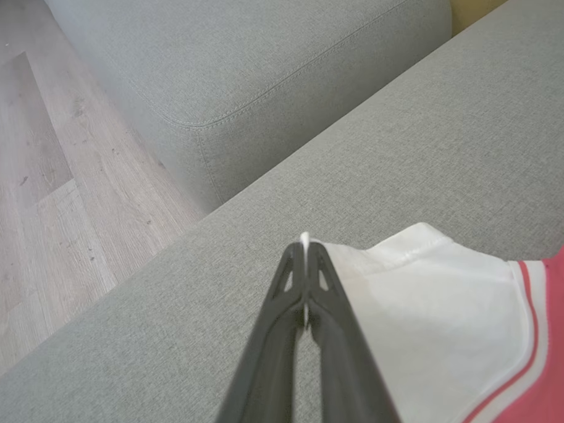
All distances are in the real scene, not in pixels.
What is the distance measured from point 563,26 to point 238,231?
40.2cm

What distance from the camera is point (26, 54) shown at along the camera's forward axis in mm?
1609

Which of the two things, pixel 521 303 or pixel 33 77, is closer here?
pixel 521 303

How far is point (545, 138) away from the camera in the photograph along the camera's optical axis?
21.7 cm

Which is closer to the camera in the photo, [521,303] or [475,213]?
[521,303]

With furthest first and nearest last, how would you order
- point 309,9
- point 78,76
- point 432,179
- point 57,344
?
point 78,76 → point 309,9 → point 57,344 → point 432,179

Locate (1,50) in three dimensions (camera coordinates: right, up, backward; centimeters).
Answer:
(-157.0, 90.5, -174.3)

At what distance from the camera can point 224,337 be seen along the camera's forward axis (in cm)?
20.3

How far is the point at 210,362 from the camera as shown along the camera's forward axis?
0.645ft

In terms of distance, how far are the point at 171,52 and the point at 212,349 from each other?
1.481ft

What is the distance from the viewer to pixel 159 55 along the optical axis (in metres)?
0.48

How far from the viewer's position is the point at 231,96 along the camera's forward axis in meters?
0.41

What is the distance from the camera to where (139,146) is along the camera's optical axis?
956 mm

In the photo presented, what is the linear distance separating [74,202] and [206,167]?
0.67 m

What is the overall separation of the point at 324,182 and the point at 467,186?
112 mm

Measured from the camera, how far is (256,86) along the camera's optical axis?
416 mm

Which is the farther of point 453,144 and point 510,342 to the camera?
point 453,144

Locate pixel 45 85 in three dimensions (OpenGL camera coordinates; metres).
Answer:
(-1.017, 0.543, -1.352)

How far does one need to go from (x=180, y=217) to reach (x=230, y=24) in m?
0.45

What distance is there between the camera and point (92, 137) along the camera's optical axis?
1.04 metres

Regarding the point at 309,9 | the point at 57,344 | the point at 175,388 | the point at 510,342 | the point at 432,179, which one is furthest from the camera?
the point at 309,9

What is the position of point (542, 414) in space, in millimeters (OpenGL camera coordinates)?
(122, -96, -123)

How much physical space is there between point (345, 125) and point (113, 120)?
1.01 m
